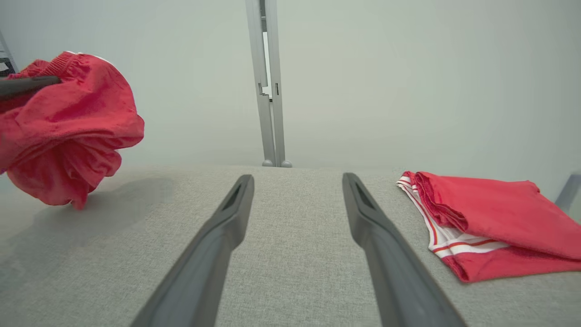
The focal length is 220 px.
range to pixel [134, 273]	246 mm.
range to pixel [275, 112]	727 mm.
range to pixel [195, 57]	693 mm.
